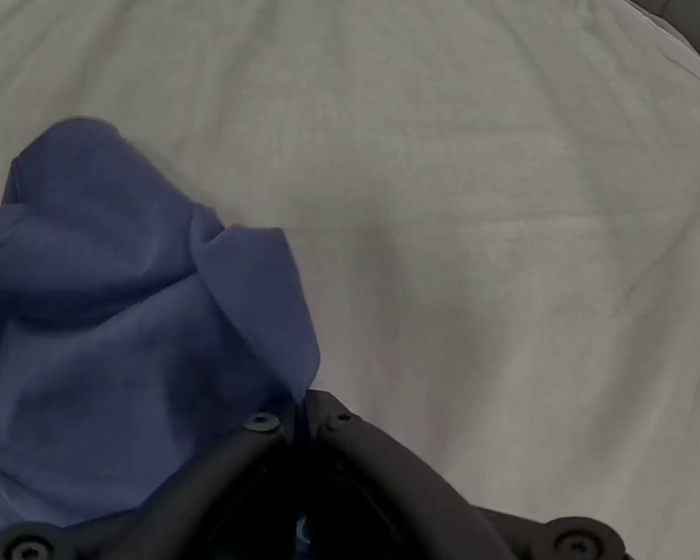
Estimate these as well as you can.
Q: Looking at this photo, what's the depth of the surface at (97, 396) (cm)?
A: 11 cm.
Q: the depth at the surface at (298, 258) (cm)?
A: 14 cm.
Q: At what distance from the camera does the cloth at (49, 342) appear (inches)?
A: 4 in.
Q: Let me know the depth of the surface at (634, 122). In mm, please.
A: 228 mm.
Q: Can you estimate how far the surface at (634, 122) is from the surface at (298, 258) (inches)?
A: 11 in.
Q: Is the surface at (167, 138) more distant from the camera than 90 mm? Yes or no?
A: Yes.
